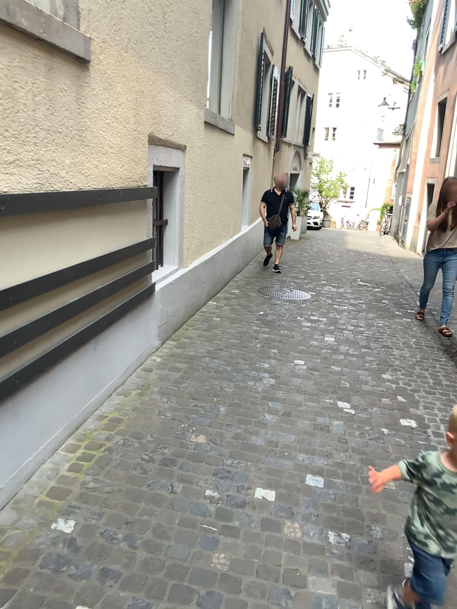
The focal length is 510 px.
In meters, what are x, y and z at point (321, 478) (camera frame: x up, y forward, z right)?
(-0.91, 2.56, 0.47)

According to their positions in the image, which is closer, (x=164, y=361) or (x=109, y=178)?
(x=109, y=178)

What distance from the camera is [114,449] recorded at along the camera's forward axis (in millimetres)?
2598

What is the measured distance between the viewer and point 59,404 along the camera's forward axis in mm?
2490

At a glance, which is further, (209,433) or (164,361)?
(164,361)

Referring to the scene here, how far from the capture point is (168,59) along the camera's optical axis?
12.7 feet

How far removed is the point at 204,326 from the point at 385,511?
9.26 ft

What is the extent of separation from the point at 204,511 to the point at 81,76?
2137mm

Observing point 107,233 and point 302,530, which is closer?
point 302,530

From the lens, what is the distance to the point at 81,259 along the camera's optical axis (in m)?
2.68

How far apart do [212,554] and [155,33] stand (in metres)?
3.25

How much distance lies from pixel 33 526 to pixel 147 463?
0.64 metres

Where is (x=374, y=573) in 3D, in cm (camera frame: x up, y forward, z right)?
(-108, 198, 57)

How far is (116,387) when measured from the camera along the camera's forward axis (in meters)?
3.30

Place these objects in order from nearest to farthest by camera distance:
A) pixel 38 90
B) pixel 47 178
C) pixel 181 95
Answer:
pixel 38 90 < pixel 47 178 < pixel 181 95

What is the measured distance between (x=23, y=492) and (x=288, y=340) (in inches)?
117

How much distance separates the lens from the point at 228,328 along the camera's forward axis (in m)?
4.93

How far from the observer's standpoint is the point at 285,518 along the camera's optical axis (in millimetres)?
2238

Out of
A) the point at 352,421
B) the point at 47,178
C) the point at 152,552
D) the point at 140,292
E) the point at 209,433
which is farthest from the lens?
the point at 140,292

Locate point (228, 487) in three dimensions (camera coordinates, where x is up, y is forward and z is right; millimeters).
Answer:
(-902, 2408, 5)

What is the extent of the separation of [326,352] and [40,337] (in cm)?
282

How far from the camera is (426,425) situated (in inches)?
129

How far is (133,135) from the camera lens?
10.7 ft
